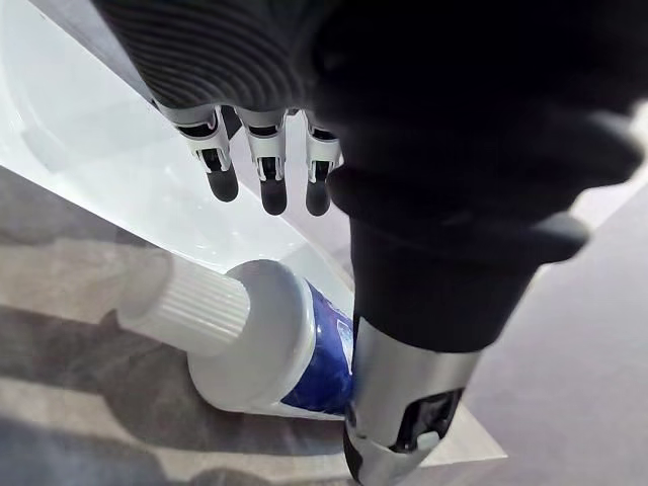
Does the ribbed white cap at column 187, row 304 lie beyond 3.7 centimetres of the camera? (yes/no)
yes
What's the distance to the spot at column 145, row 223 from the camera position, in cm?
Close to 34.5 centimetres.
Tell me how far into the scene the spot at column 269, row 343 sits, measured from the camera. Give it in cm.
Maybe 6.8 centimetres.
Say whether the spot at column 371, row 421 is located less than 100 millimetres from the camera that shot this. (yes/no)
yes
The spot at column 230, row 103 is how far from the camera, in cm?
Somewhere near 8.2 centimetres.
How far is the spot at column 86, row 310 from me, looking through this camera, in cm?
6.5 centimetres or so.
